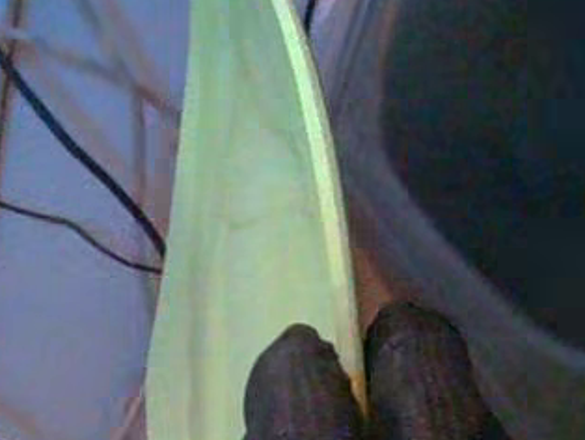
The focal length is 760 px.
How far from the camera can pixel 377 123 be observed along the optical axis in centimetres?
40.8

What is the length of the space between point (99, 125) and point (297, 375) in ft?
1.513

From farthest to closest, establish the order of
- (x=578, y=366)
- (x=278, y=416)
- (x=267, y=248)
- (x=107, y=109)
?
(x=107, y=109) > (x=578, y=366) > (x=267, y=248) > (x=278, y=416)

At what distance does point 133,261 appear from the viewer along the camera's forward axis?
53.5cm

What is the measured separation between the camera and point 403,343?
8.1cm

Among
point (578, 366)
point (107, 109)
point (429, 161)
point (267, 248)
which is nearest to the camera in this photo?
point (267, 248)

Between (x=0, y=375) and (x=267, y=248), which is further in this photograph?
(x=0, y=375)

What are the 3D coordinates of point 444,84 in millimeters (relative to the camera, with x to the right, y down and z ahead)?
(83, -73, 422)

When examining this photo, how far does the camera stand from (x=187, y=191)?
0.741ft

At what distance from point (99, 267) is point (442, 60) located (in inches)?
11.01

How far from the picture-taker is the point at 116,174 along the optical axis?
522 mm

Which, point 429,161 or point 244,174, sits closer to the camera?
point 244,174

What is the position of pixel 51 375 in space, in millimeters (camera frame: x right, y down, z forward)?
(-190, 122, 579)

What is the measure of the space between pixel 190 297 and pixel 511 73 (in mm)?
273

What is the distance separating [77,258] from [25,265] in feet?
0.126

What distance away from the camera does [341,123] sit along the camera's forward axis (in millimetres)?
449

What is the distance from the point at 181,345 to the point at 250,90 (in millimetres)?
99

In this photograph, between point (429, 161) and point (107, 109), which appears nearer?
point (429, 161)

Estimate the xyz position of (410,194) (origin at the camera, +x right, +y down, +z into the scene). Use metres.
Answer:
(0.055, -0.011, 0.356)

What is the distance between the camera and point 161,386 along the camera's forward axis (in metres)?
0.261

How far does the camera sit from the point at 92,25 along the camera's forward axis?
1.621ft

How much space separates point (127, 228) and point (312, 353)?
1.520ft

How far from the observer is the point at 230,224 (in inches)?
7.59
